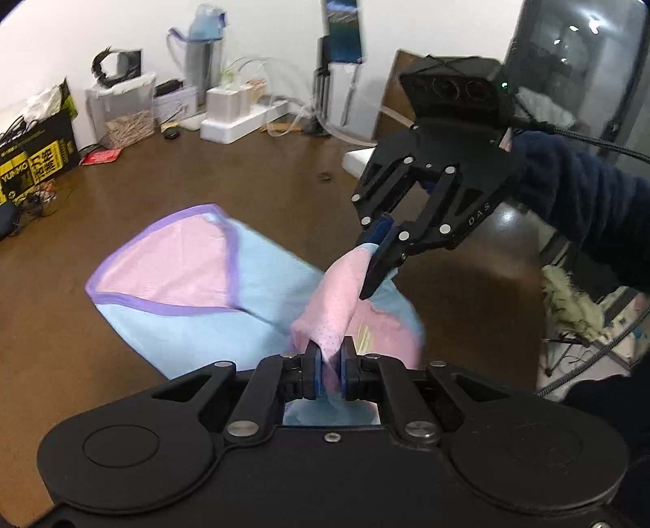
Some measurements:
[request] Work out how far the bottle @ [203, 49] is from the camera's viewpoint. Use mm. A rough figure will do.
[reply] 483 mm
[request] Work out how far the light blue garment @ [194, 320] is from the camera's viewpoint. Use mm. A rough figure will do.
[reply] 223 mm
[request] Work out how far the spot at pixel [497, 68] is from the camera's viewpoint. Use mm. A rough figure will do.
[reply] 156 mm
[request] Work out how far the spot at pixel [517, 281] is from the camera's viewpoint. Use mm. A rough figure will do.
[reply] 336 mm
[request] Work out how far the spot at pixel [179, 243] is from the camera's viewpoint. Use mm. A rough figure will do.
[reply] 278 mm
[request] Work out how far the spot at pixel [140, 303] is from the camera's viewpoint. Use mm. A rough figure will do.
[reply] 223 mm
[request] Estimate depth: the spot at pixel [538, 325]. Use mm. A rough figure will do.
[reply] 288 mm
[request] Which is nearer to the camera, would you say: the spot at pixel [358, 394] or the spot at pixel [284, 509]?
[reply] The spot at pixel [284, 509]
